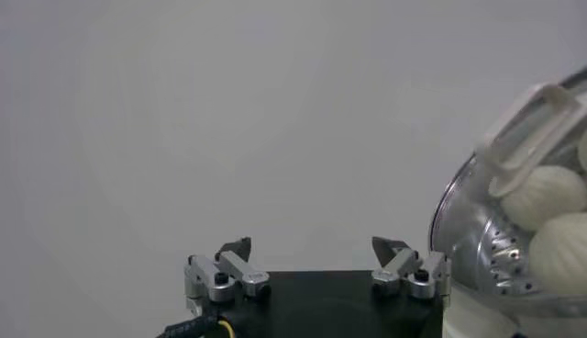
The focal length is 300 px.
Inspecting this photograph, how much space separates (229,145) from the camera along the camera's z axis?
58.6 centimetres

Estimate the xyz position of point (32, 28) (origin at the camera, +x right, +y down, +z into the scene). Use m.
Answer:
(-0.507, -0.274, 0.574)

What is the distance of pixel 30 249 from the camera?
0.595m

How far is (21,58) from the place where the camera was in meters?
0.577

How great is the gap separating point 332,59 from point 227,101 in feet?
0.718

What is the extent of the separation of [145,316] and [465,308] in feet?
1.939

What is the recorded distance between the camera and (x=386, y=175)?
587 millimetres

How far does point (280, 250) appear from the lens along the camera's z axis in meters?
0.594

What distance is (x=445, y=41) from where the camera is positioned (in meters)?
0.575

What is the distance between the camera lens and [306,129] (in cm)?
58.4

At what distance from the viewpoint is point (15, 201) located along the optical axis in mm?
592

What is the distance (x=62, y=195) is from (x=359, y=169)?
0.588m

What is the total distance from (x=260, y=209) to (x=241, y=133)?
0.152 m

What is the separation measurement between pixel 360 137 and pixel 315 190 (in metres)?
0.136

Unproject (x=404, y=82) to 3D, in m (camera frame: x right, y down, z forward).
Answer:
(0.209, -0.172, 0.579)

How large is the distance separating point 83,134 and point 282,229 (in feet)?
1.417

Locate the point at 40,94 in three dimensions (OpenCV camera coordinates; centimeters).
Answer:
(-49.9, -15.1, 58.2)

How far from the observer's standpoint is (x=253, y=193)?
59.0 cm
